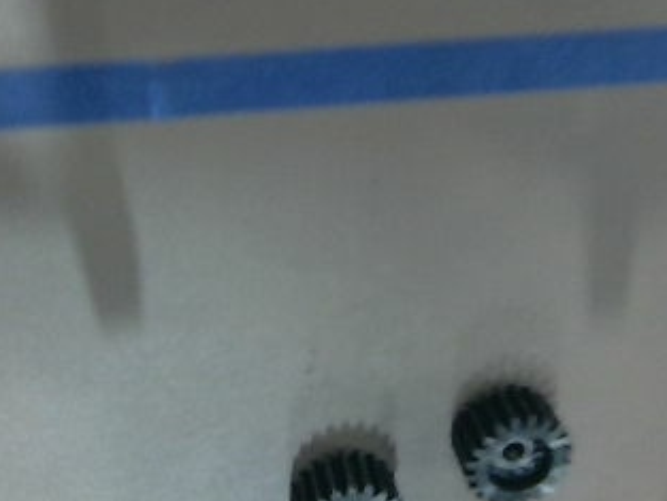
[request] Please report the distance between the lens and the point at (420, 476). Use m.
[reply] Approximately 0.205m
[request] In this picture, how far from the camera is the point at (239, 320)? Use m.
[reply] Approximately 0.180m
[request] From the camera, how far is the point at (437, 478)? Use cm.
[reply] Approximately 20.6cm
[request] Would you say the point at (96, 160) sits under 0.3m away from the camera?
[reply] Yes
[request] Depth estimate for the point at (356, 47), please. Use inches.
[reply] Approximately 6.3in
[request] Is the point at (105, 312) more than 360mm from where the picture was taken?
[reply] No
